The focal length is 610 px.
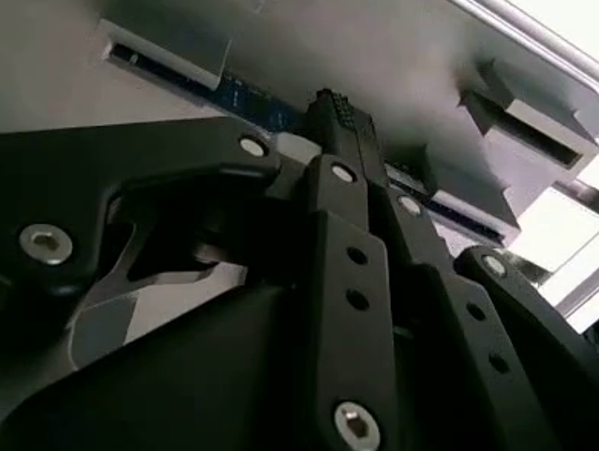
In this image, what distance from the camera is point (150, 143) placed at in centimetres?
10.3

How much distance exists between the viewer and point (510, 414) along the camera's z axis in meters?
0.080

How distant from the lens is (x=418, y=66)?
19.0 cm

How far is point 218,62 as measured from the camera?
172 mm

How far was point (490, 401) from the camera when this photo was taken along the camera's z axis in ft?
0.263

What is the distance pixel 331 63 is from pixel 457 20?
0.040 metres

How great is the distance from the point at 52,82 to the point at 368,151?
10.8cm

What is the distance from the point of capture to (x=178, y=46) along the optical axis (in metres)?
0.166

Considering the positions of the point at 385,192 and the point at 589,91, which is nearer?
the point at 385,192

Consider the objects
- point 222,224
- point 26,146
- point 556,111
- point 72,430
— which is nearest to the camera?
point 72,430

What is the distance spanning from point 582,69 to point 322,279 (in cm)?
15.3

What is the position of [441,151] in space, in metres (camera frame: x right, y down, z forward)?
(0.049, -0.026, 0.209)

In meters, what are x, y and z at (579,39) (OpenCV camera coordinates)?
(0.090, -0.060, 0.190)

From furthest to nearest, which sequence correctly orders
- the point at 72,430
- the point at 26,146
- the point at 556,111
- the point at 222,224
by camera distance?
the point at 556,111 > the point at 222,224 > the point at 26,146 > the point at 72,430

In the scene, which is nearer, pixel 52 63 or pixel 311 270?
pixel 311 270

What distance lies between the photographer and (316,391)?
6.9 cm

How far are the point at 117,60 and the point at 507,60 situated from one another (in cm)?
12.0

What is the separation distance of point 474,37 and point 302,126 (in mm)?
67

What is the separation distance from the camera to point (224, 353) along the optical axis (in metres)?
0.078

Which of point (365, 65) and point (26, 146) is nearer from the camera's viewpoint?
point (26, 146)

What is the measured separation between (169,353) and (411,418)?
33 millimetres

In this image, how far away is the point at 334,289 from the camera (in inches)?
3.42

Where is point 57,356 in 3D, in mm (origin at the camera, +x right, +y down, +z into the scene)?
(-30, 16, 77)
